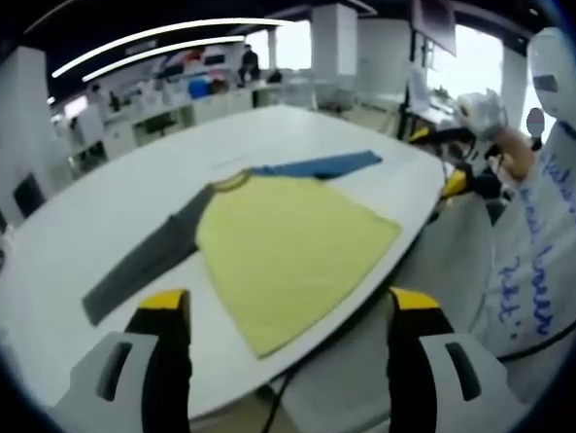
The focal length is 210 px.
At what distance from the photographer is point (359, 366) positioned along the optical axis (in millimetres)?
223

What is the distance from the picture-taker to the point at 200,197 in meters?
0.508

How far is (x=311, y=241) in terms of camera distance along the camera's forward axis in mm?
391

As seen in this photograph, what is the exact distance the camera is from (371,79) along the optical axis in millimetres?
3949

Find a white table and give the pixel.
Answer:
[115, 201]

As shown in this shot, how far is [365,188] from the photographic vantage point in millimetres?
525

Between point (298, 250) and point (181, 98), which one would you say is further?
point (181, 98)

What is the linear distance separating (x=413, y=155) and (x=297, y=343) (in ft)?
2.565

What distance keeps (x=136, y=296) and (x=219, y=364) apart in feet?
0.672

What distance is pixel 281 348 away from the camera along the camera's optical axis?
0.246m

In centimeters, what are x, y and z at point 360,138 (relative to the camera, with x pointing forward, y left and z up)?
(79.9, -31.2, 32.8)

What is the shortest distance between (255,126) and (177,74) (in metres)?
5.814

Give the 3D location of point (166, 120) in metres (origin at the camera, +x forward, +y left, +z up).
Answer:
(2.614, 1.940, 1.505)

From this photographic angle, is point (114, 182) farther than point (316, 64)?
No

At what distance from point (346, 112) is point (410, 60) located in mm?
3539

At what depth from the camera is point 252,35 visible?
15.981 feet

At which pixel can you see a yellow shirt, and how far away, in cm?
(285, 250), 37.7 cm

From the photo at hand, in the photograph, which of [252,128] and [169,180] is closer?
[169,180]

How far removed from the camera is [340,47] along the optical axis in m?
3.156
